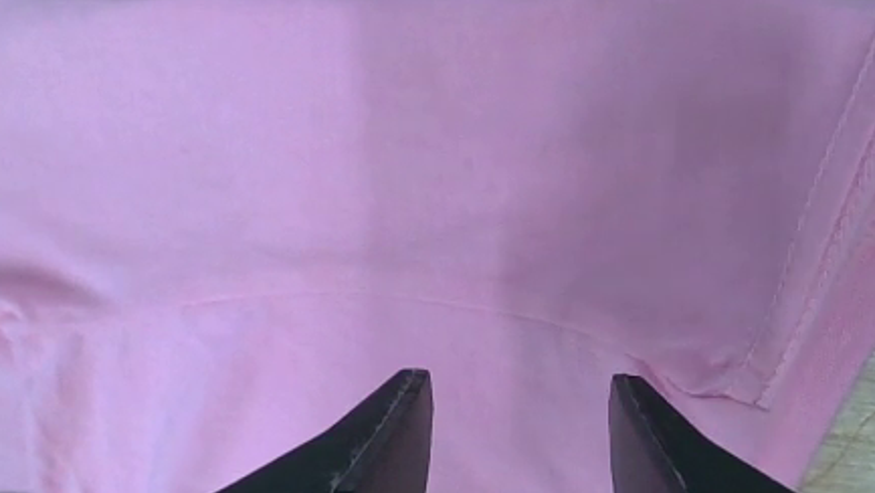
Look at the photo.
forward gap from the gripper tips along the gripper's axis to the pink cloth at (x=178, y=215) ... 6.7 centimeters
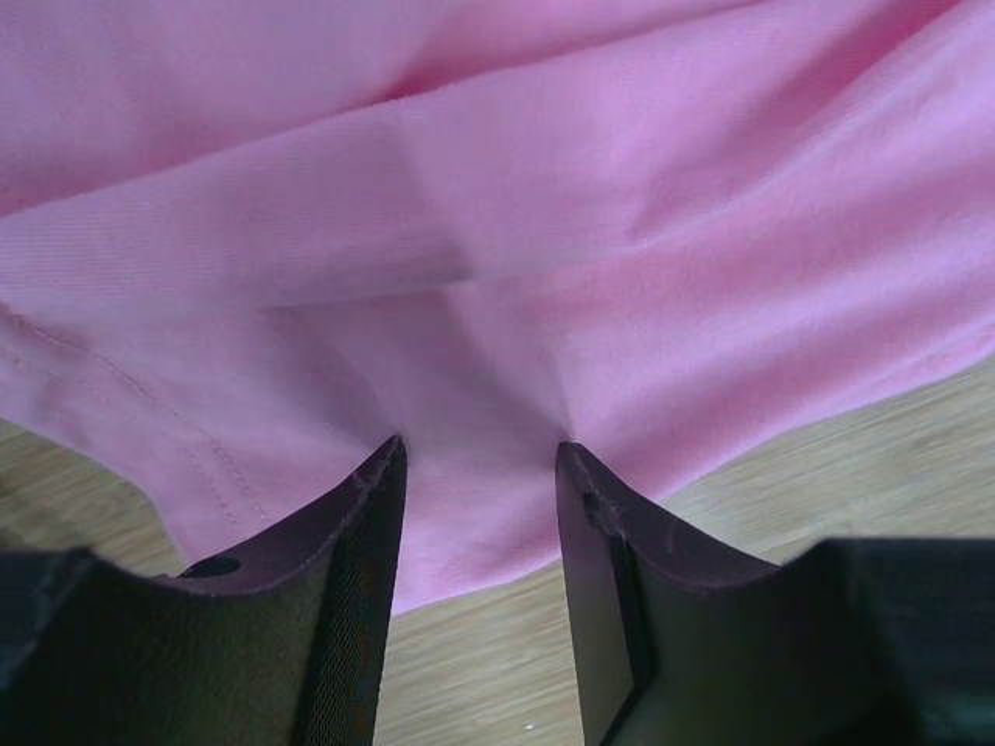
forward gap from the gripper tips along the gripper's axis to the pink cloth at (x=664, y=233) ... 2.2 centimeters
